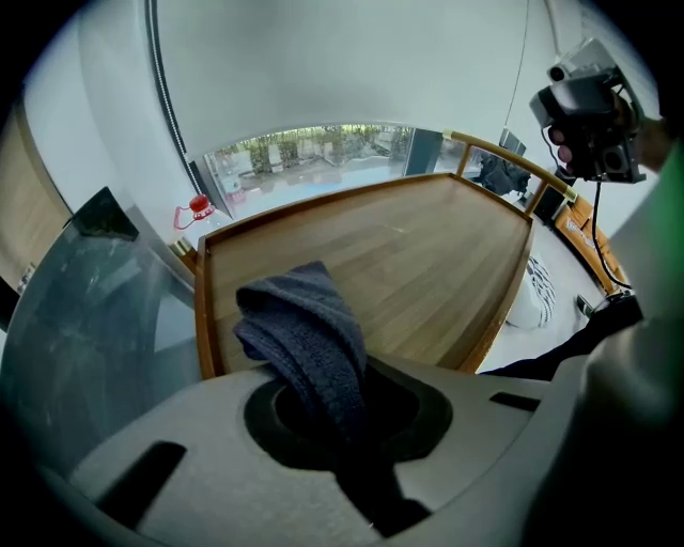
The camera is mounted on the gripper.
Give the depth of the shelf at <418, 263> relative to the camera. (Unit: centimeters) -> 18.5 centimeters
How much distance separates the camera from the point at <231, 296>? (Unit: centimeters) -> 15.1 centimeters
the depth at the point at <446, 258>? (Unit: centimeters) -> 19.1 centimeters
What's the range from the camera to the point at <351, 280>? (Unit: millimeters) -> 168 millimeters
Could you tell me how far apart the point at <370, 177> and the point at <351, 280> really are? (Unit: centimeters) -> 76.5 centimeters
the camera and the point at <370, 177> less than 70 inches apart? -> Yes
